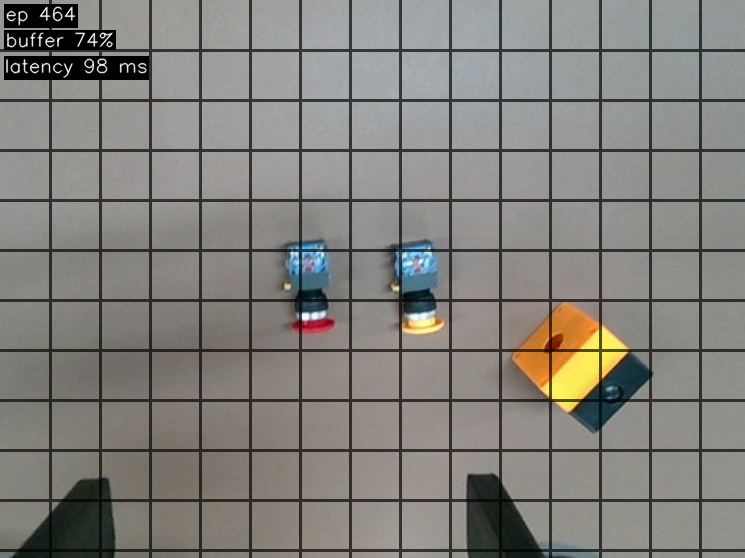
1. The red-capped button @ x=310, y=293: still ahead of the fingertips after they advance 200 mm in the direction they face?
yes
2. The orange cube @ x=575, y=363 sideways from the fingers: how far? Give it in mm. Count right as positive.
+213
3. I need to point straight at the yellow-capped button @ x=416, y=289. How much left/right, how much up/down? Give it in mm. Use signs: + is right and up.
[+88, +1]
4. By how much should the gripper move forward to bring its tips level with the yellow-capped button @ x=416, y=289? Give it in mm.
351
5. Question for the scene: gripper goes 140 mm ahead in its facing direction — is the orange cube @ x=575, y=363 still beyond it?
yes
